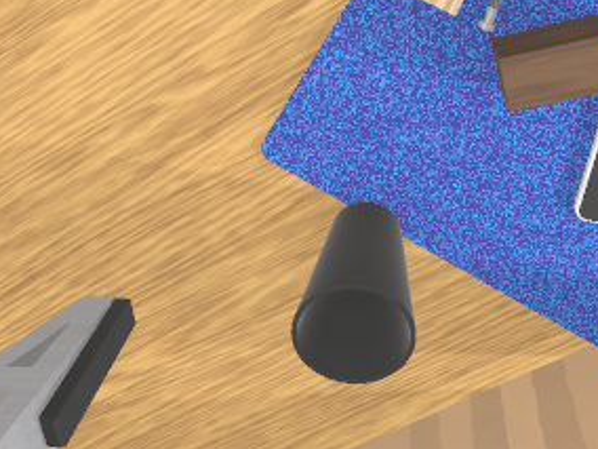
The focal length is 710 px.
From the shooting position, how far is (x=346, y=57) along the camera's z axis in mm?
421

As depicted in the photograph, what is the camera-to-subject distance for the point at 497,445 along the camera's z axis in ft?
2.886

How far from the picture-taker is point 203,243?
50.7 centimetres

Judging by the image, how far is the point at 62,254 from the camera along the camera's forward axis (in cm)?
52.8

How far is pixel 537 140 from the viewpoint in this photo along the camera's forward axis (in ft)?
1.404

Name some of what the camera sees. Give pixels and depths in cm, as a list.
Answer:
- cup (356, 319): 44.2 cm
- block (556, 62): 36.0 cm
- bolt (493, 9): 38.5 cm
